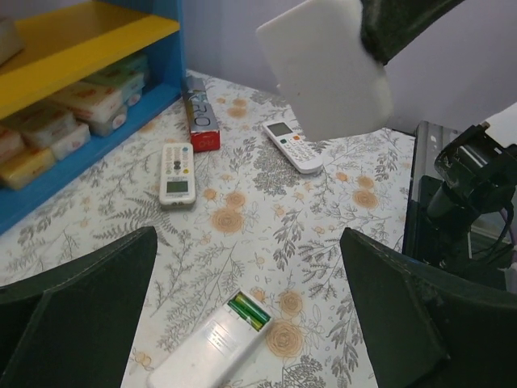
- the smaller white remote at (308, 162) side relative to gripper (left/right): Right
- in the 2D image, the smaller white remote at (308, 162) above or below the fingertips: Above
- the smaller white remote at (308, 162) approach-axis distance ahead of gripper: 29.0 cm
